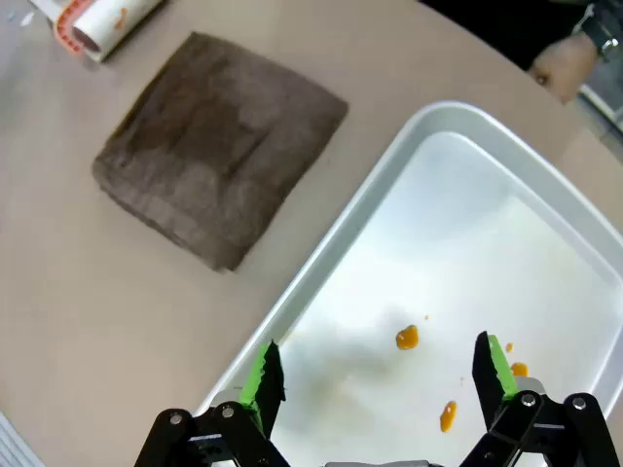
Input: In this picture, how far from the camera is the metal tray at x=545, y=253? Round it.
Output: 10 inches
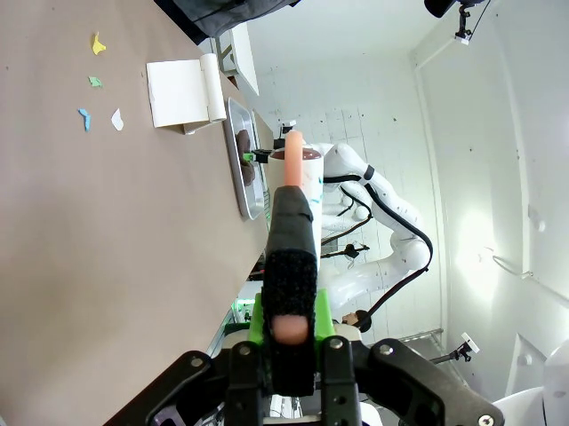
Input: In this picture, how far from the camera is the point at x=52, y=202? Round it.
Output: 8 inches
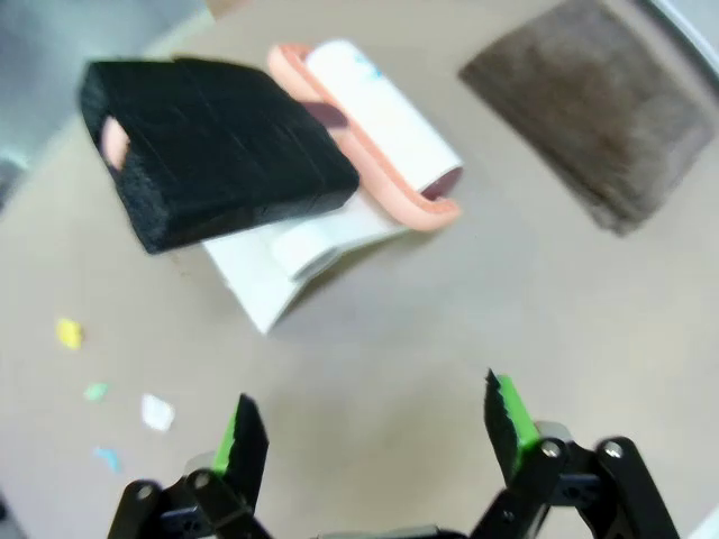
Input: In this picture, how far from the camera is the white lint roller at x=382, y=122? Round it.
Output: 7 inches
